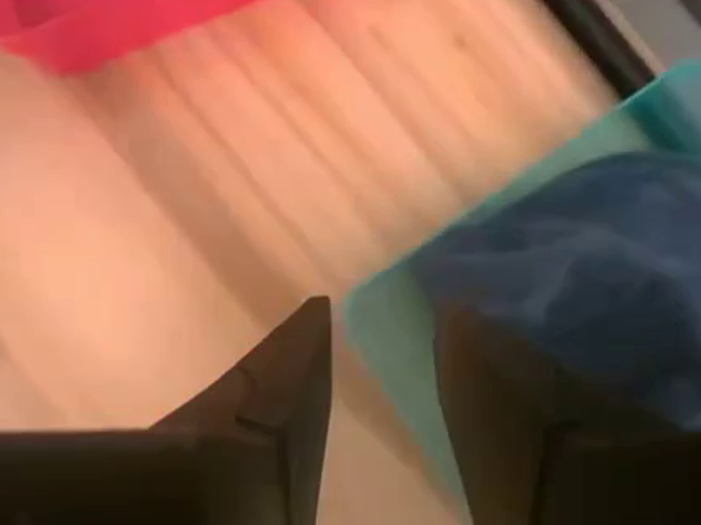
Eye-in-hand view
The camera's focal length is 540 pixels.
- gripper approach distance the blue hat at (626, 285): 13 cm
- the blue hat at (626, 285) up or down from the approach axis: Down
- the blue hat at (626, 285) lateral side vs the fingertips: Right
